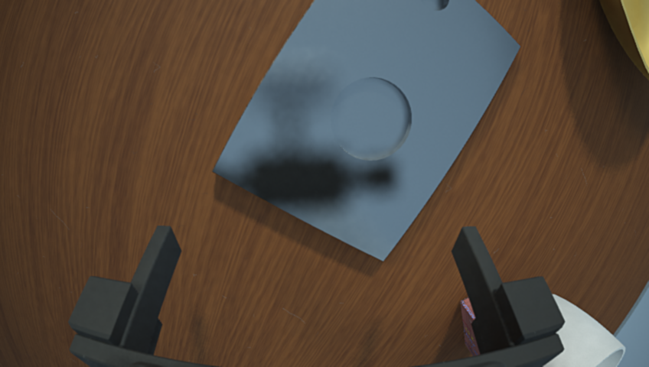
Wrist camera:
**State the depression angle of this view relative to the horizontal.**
71°

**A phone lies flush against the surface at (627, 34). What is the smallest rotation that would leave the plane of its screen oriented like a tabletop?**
60°

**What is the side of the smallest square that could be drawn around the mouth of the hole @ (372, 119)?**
35mm

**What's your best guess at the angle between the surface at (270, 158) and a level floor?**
0°

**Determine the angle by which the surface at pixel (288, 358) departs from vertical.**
90°

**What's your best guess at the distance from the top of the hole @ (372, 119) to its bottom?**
4mm

